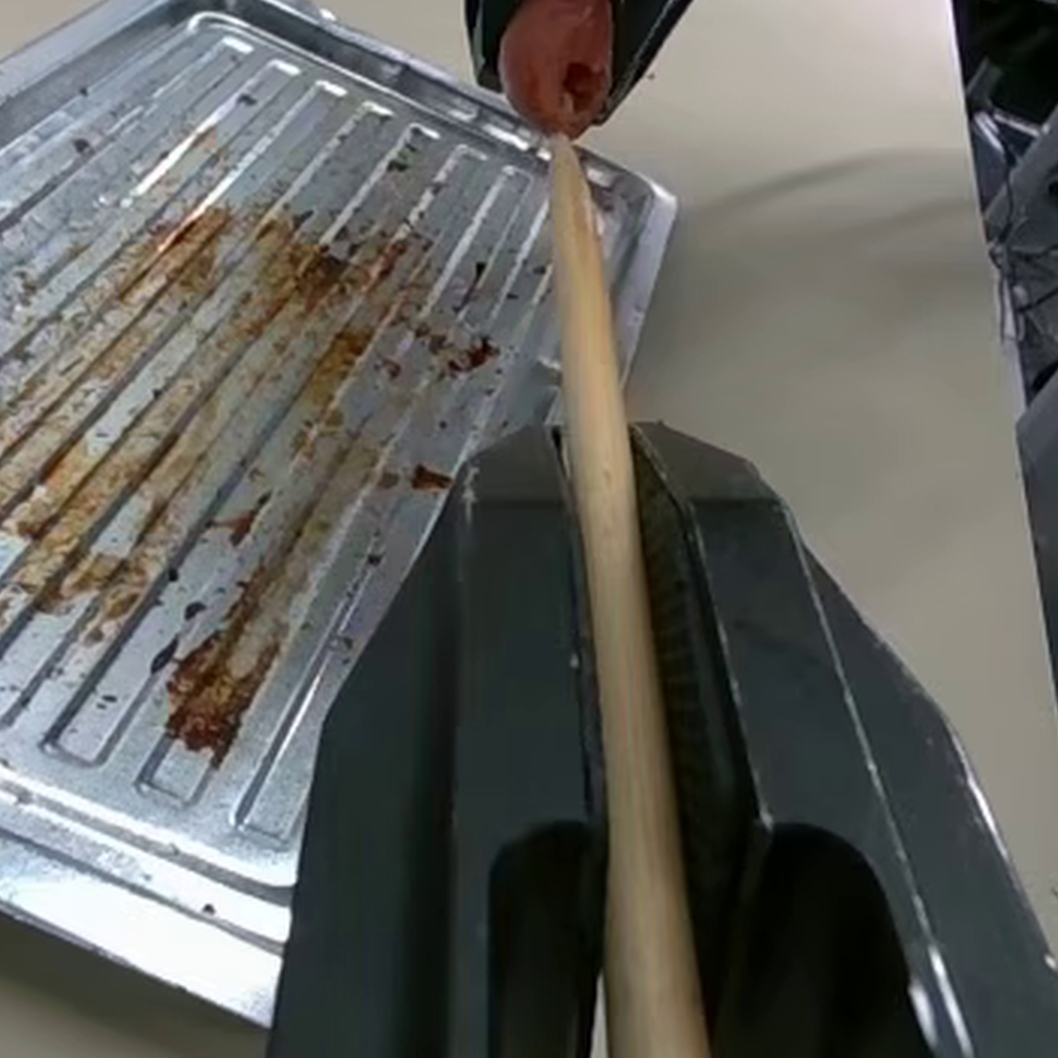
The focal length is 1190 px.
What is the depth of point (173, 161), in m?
0.255
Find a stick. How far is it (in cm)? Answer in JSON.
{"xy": [658, 1029], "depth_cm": 6.1}
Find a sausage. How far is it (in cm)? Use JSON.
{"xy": [556, 49], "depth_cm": 16.5}
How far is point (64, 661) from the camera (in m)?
0.162
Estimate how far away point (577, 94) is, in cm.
16.9
